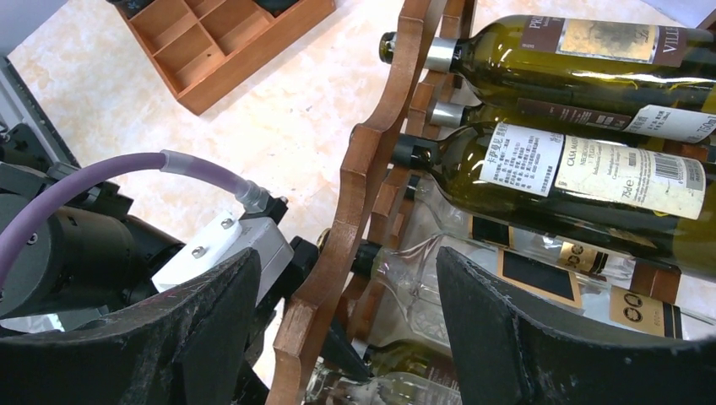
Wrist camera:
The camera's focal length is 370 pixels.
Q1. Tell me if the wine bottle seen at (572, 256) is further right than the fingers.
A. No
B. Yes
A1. B

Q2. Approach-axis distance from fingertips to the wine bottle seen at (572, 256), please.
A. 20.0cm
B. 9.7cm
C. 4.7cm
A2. B

